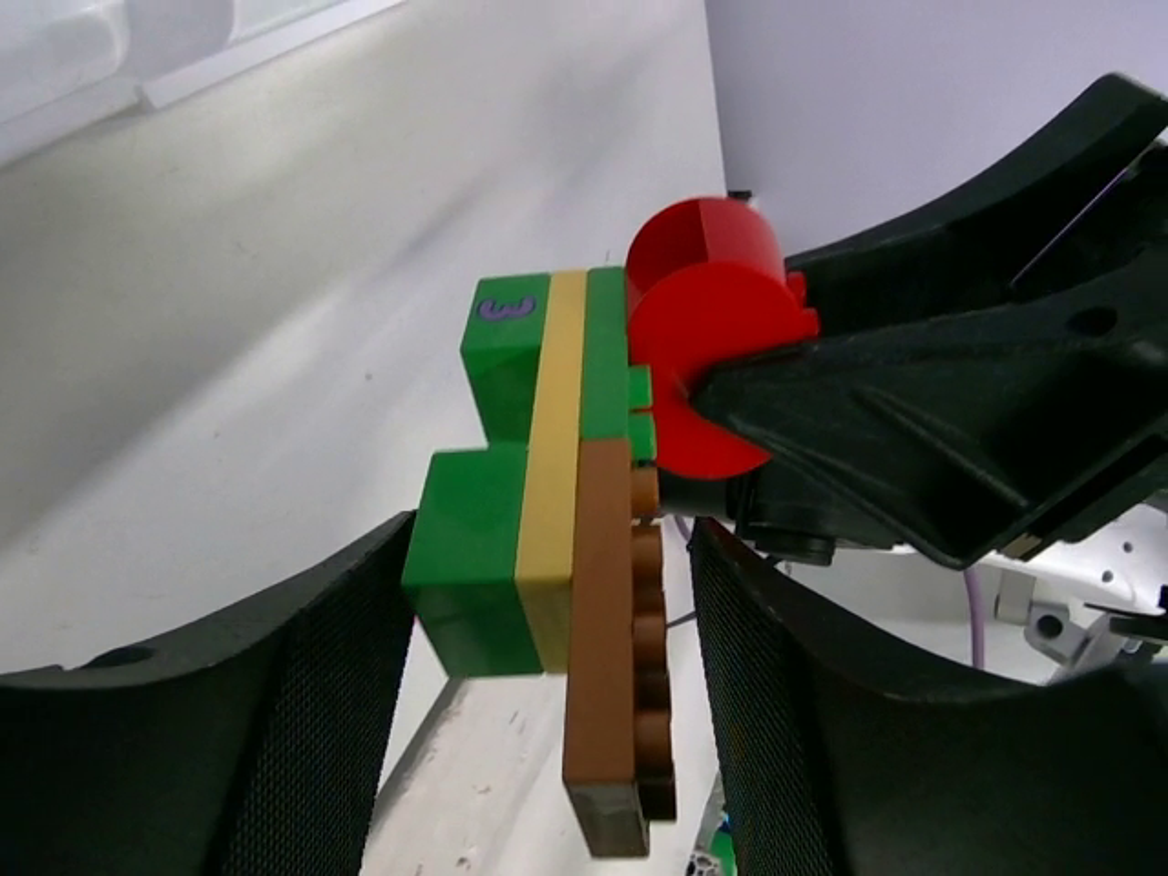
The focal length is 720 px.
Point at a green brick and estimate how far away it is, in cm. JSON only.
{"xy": [460, 564], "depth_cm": 11.6}
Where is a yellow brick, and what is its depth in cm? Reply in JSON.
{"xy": [550, 491], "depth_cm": 12.4}
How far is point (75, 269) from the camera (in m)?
0.162
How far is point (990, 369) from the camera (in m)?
0.149
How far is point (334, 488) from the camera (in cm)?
24.0
